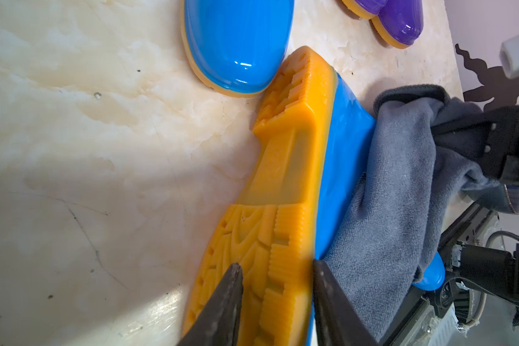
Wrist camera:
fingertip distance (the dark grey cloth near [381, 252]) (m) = 0.113
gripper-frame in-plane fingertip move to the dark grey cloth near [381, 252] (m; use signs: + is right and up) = (0.087, -0.048)
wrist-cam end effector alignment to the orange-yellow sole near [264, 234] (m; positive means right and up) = (-0.005, 0.011)
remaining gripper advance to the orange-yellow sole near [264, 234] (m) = 0.014
